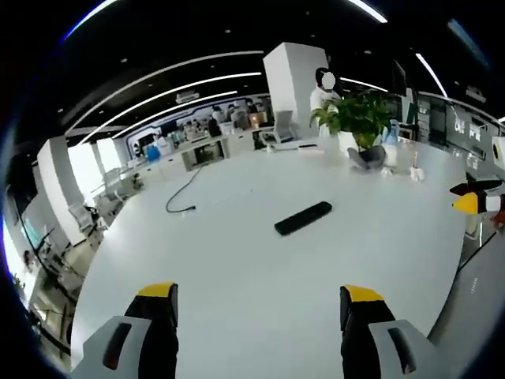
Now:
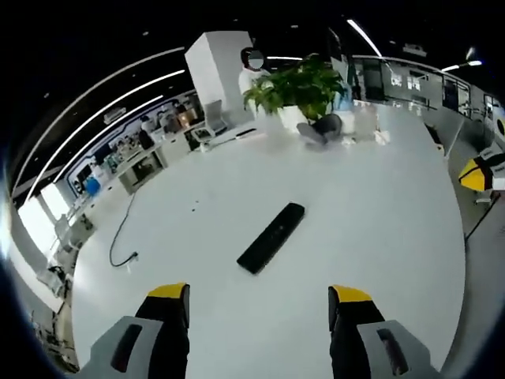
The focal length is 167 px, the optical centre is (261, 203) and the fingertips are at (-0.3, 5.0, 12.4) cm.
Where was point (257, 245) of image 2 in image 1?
[292, 219]
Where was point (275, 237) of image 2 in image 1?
[306, 218]
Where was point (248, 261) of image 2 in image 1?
[281, 227]
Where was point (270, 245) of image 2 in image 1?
[300, 222]
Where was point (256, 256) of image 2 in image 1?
[288, 225]
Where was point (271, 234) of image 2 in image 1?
[303, 216]
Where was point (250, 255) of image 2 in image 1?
[284, 224]
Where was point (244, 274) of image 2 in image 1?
[275, 235]
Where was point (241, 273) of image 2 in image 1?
[273, 234]
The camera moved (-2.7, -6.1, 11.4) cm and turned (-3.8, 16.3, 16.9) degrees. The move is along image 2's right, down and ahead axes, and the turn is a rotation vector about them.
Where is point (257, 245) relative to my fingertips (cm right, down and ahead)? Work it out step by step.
In image 1: (292, 219)
Lens distortion: small
Without the rotation = (292, 219) rotated by (3.8, -16.3, -16.9) degrees = (246, 205)
Shift in y = 205 - 245 = -40 px
Pixels from centre = 205 - 203 = 2 px
Depth = (focal length × move down - pixels from centre × move ahead) / shift = (167 × (-6.1) - 2 × 11.4) / (-40) = (-1018.7 - 22.8) / (-40) = -1041.5 / (-40) = 26.0 cm
Right of the camera = (x - centre x) × depth / focal length = (257 - 261) × 26.0 / 167 = -0.6 cm
Down from the camera = (y - centre y) × depth / focal length = (245 - 203) × 26.0 / 167 = 6.5 cm
Offset = (right, down, depth) - fingertips = (-0.6, 6.5, 26.0) - (-0.3, 5.0, 12.4) = (-0.3, 1.5, 13.6) cm
Between the fingers? no
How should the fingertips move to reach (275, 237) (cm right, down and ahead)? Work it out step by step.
In image 1: (306, 218)
Lens distortion: small
Without the rotation = (306, 218) rotated by (3.8, -16.3, -16.9) degrees = (259, 200)
Shift in y = 200 - 237 = -37 px
Pixels from centre = 200 - 203 = -3 px
Depth = (focal length × move down - pixels from centre × move ahead) / shift = (167 × (-6.1) - (-3) × 11.4) / (-37) = (-1018.7 - (-34.2)) / (-37) = -984.5 / (-37) = 26.6 cm
Right of the camera = (x - centre x) × depth / focal length = (275 - 261) × 26.6 / 167 = 2.2 cm
Down from the camera = (y - centre y) × depth / focal length = (237 - 203) × 26.6 / 167 = 5.4 cm
Offset = (right, down, depth) - fingertips = (2.2, 5.4, 26.6) - (-0.3, 5.0, 12.4) = (2.5, 0.4, 14.2) cm
Between the fingers? no
